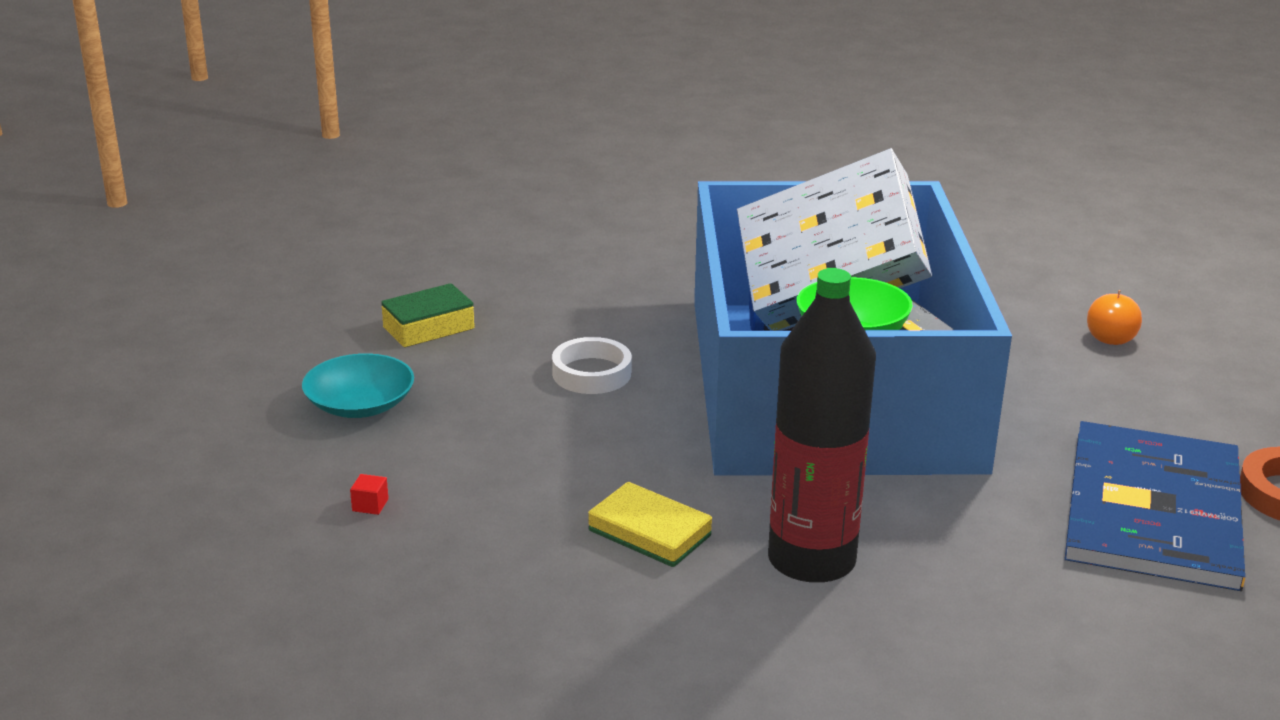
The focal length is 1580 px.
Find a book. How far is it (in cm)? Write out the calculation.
Pixel: (1157, 506)
Edge pixels: (1072, 492), (1241, 518)
Apparent span = √((1241 - 1072)² + (518 - 492)²) = 171 px
Physical span ≈ 16.7 cm
Depth = focal length · physical span / apparent span = 1580 · 16.7 / 171 = 154.3 cm
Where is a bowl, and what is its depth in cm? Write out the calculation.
Pixel: (358, 384)
Edge pixels: (302, 385), (411, 385)
Apparent span = 411 - 302 = 109 px
Physical span ≈ 12.3 cm
Depth = focal length · physical span / apparent span = 1580 · 12.3 / 109 = 178.3 cm
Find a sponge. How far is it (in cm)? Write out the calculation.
Pixel: (427, 315)
Edge pixels: (383, 326), (472, 303)
Apparent span = √((472 - 383)² + (326 - 303)²) = 92 px
Physical span ≈ 11.3 cm
Depth = focal length · physical span / apparent span = 1580 · 11.3 / 92 = 194.1 cm
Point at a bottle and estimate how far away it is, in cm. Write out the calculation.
Pixel: (821, 437)
Edge pixels: (776, 422), (868, 428)
Apparent span = √((868 - 776)² + (428 - 422)²) = 92 px
Physical span ≈ 8.5 cm
Depth = focal length · physical span / apparent span = 1580 · 8.5 / 92 = 146.0 cm
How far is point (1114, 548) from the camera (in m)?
1.557
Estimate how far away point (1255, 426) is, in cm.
179.3
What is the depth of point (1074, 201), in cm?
233.7
